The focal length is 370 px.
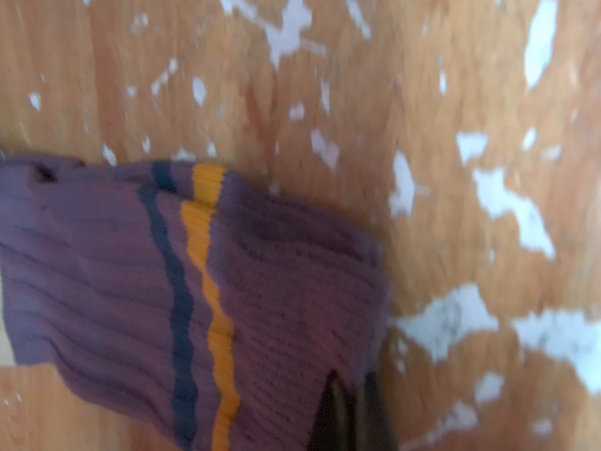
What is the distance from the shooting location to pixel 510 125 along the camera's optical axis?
70 millimetres

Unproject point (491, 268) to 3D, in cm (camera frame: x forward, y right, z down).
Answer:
(8.1, 4.4, 0.9)

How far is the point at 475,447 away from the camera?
9.6 cm

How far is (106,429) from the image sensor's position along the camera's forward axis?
0.641 ft

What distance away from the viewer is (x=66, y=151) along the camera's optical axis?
6.00 inches

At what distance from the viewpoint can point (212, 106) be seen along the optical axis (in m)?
0.110

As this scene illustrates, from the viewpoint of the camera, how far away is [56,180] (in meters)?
0.154

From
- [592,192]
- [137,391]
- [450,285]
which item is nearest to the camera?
[592,192]

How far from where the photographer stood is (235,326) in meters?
0.122

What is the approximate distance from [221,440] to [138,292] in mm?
56

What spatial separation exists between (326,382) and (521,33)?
90mm

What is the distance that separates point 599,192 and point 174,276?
0.400 ft

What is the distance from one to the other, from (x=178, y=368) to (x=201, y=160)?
73mm

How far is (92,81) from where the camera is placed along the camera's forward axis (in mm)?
134

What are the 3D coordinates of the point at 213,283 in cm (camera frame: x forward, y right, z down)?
(12.1, -2.6, 1.6)

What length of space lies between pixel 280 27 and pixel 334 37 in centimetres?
1.6

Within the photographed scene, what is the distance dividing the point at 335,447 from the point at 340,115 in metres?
0.066

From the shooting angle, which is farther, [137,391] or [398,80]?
[137,391]

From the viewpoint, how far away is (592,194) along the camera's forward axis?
0.066m

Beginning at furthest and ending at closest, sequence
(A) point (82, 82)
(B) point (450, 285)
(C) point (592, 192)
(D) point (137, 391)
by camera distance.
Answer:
(D) point (137, 391)
(A) point (82, 82)
(B) point (450, 285)
(C) point (592, 192)

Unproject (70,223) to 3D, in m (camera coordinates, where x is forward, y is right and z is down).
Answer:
(0.152, -0.085, -0.002)

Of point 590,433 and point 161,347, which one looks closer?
point 590,433

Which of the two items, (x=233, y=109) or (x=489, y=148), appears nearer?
(x=489, y=148)
